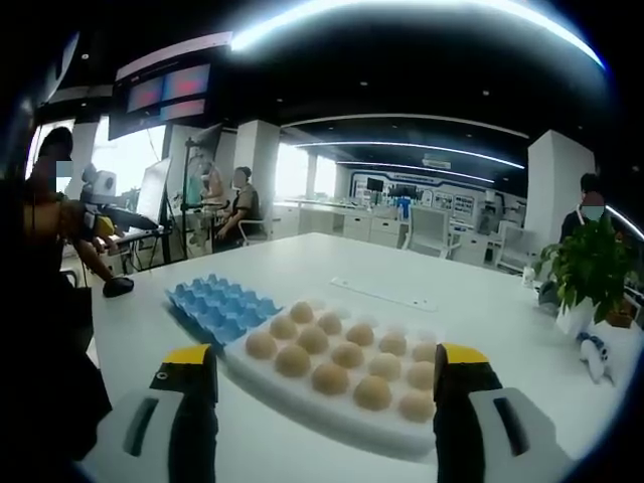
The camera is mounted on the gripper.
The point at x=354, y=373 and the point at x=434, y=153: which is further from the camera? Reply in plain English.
The farther one is the point at x=434, y=153.
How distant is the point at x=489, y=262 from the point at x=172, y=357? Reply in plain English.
It comes to 2.89 m.
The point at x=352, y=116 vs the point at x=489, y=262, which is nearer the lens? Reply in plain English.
The point at x=489, y=262 sits closer.
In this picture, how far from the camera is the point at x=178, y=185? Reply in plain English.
It's about 3.66 m away.
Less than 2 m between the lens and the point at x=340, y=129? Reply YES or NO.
NO.
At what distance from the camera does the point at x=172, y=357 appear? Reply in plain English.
Depth: 0.08 m.
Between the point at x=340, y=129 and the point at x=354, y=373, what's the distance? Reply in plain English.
Approximately 5.10 m.
